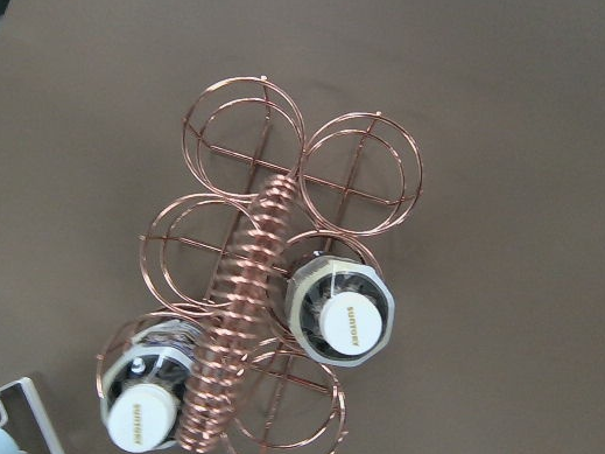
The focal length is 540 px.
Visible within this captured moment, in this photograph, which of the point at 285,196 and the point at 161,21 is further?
the point at 161,21

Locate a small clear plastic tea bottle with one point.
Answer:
(343, 313)

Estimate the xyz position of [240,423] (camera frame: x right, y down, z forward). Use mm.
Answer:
(-57, 180, 500)

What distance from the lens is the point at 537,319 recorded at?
49.5 cm

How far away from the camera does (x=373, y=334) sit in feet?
0.94

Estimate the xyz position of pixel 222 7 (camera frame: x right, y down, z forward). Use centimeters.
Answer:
(-7.5, -20.5, 50.2)

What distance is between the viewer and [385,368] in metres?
0.50

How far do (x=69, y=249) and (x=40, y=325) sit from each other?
7.6 centimetres

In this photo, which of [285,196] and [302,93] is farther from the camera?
[302,93]

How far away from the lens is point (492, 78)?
496 mm

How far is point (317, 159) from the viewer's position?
500 millimetres

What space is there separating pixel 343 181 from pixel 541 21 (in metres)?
0.23

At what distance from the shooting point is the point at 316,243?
0.50m

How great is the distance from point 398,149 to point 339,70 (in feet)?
0.30

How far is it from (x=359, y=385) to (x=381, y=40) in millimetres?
317

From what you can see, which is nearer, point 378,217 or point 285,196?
point 285,196

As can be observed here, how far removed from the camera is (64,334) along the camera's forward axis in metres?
0.51

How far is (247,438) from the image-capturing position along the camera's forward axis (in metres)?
0.50
